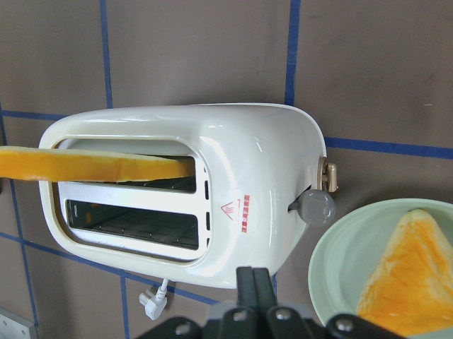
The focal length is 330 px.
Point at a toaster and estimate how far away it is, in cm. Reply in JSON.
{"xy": [191, 229], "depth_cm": 27.2}
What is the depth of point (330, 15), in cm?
30.9
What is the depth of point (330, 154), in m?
0.340
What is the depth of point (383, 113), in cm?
31.1
